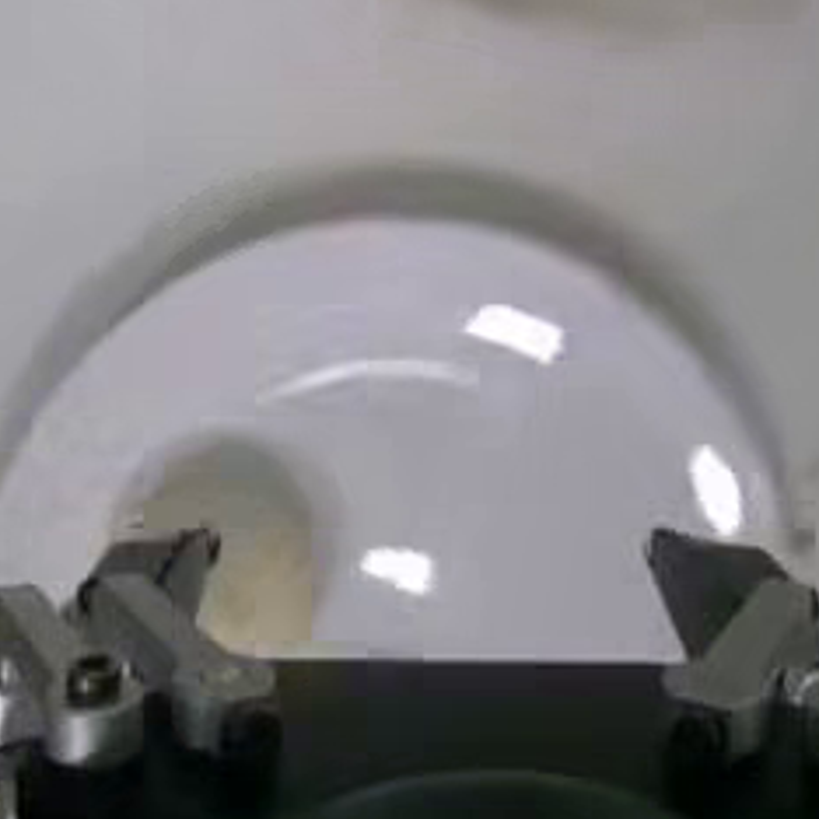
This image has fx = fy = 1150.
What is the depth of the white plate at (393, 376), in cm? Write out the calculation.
True span ≈ 27.5 cm
Edges: (38, 422), (762, 452)
Apparent span = √((762 - 38)² + (452 - 422)²) = 725 px
Distance = focal length × true span / apparent span = 1150 × 27.5 / 725 = 43.6 cm
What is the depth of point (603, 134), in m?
0.459
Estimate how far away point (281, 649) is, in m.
0.434
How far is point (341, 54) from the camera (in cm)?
44.8
